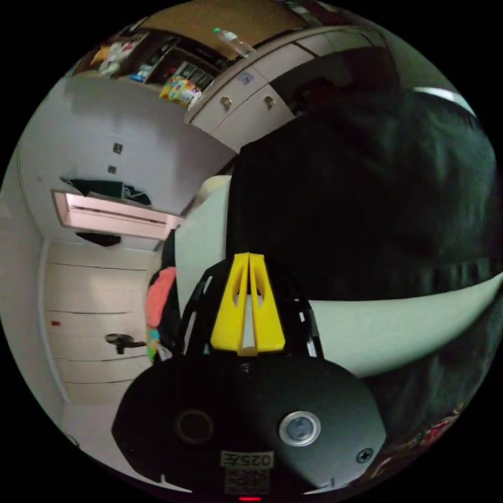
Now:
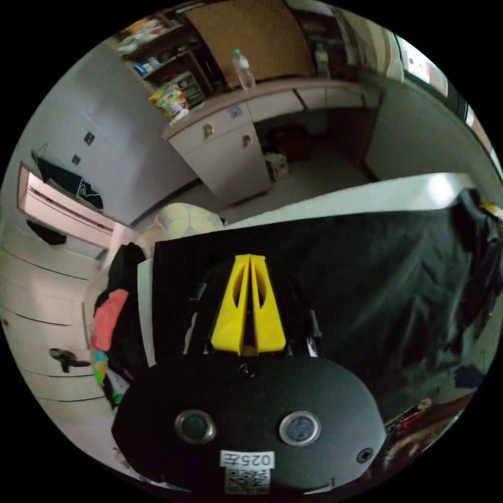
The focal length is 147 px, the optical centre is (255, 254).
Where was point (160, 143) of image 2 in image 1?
[187, 131]
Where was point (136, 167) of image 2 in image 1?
[173, 159]
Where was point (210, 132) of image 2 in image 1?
[228, 103]
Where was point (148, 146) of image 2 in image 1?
[177, 137]
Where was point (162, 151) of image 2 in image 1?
[192, 138]
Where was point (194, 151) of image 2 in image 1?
[221, 126]
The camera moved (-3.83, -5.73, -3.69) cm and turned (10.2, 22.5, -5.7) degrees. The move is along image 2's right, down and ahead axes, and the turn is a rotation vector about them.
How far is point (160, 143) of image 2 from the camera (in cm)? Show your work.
Same point in image 1: (187, 131)
Lens distortion: too large to triangulate
Estimated depth ≈ 97.2 cm
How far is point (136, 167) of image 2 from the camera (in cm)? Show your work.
Same point in image 1: (173, 159)
Lens distortion: too large to triangulate
Estimated depth ≈ 108.3 cm
